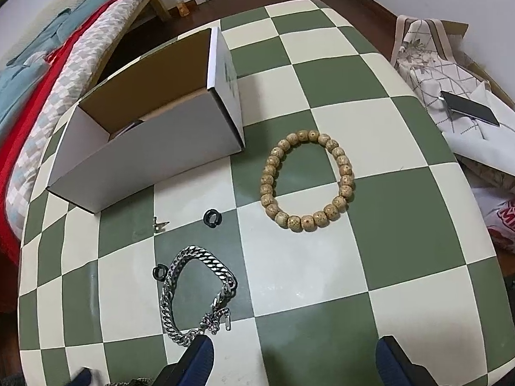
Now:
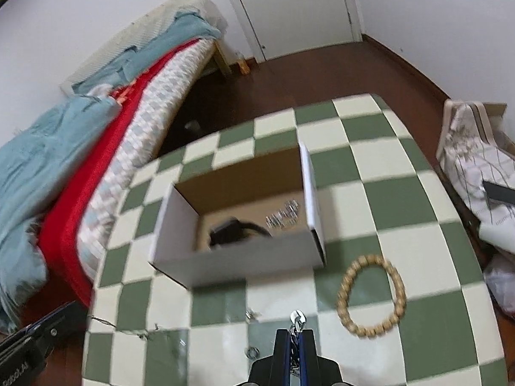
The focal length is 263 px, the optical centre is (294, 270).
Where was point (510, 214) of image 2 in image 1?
[474, 125]
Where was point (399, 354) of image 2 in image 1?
[352, 249]
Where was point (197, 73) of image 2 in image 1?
[131, 19]
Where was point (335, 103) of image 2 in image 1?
[267, 7]
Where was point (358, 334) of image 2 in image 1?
[291, 226]
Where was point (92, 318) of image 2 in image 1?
[20, 280]
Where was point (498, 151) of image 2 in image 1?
[458, 68]
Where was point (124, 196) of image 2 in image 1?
[47, 144]
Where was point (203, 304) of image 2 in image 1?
[111, 227]
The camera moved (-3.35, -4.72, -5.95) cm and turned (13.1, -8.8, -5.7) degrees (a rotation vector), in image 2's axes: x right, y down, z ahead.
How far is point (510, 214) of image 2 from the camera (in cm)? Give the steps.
Match in image 1: (474, 125)
Lens distortion: too large to triangulate
Depth by eye ~ 46.7 cm
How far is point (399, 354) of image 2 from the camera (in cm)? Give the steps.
Match in image 1: (352, 249)
Lens distortion: too large to triangulate
Depth by eye ~ 21.8 cm
